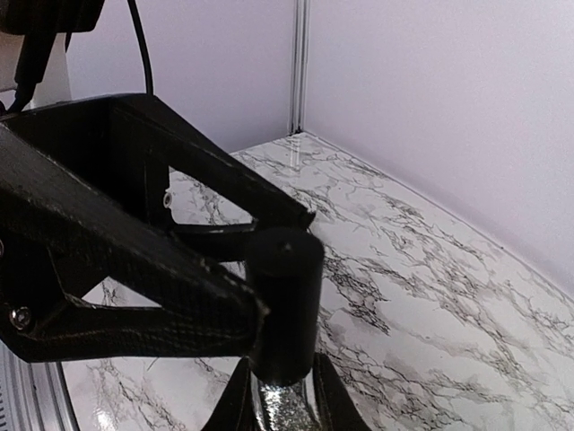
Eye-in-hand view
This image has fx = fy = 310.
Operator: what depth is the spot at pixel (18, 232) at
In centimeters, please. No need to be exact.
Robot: 4 cm
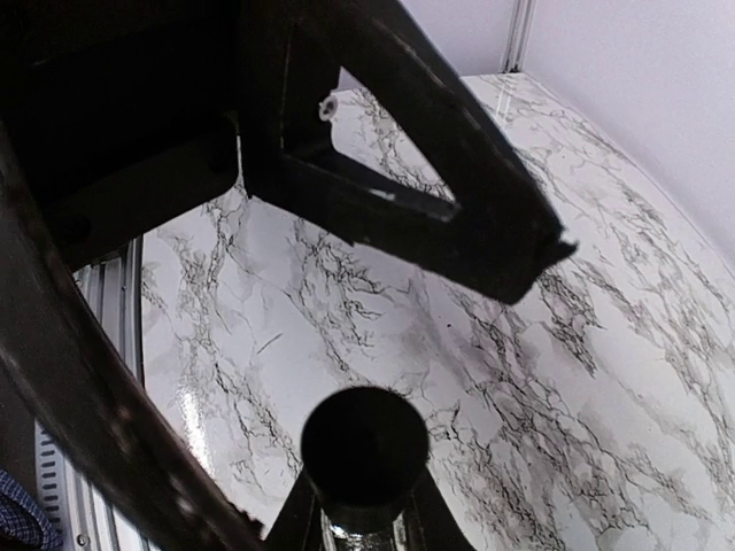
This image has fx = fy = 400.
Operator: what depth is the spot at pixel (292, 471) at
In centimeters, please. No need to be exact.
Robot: 27 cm
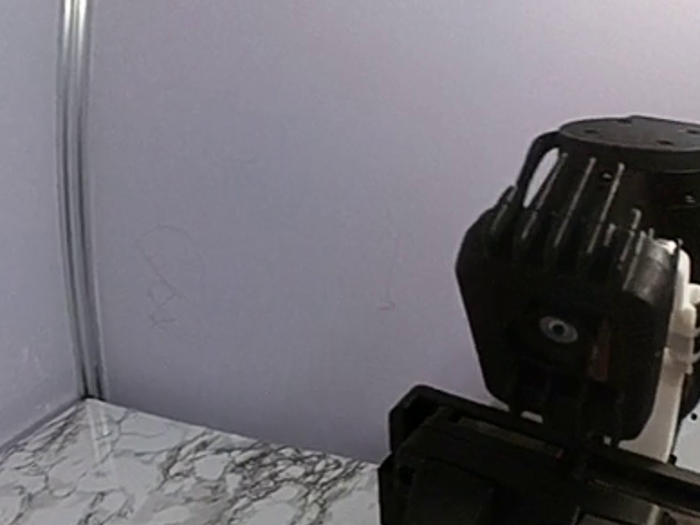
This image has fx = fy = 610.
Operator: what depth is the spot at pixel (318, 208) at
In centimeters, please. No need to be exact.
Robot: 70 cm
